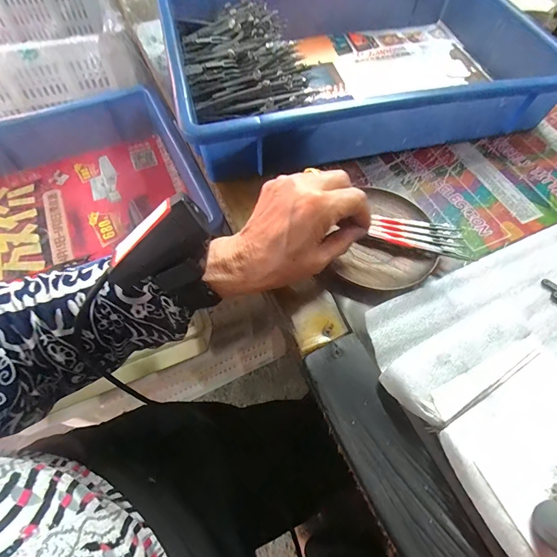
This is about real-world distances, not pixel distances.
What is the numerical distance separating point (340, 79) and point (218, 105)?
206mm

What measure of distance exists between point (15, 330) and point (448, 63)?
1.918ft

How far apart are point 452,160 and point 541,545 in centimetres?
34.7

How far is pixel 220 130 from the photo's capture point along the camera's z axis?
28.8 cm

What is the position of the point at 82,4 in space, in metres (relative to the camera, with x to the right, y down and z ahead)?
(-0.461, -0.647, 0.808)

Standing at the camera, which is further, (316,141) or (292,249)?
(316,141)

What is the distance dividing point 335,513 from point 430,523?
1.770ft

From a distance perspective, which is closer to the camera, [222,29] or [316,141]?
[316,141]

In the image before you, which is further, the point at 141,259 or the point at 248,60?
the point at 248,60

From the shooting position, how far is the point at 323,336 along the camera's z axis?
0.912 feet

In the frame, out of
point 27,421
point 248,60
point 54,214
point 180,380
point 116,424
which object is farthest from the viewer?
point 180,380

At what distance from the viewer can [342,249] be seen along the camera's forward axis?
26.5 cm

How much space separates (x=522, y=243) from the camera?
12.63 inches

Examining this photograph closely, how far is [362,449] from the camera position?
0.232 m

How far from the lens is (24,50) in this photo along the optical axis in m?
0.611

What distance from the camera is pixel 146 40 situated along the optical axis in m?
0.497

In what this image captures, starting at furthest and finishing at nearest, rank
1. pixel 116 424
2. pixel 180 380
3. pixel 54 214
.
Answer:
pixel 180 380, pixel 54 214, pixel 116 424

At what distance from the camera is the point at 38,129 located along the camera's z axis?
1.548 feet

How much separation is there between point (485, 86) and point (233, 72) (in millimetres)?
254

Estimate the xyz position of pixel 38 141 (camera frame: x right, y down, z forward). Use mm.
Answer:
(-342, -197, 493)

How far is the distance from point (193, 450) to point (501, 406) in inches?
11.34

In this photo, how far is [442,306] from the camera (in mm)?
285

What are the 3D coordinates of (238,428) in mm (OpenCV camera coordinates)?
(-44, 169, 385)
